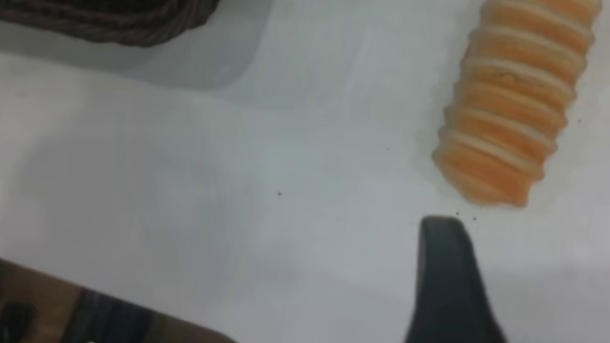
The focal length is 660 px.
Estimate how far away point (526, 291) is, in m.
0.368
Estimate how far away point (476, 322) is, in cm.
8.9
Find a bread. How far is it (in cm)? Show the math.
Pixel: (523, 65)
Edges: (463, 61), (575, 98)
Span in the image = √((575 − 463)² + (98 − 61)²) = 118 px
Real span ≈ 6.2 cm
Depth = focal length × real span ÷ span in the image = 660 × 6.2 ÷ 118 = 34.7 cm
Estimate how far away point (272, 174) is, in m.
0.411
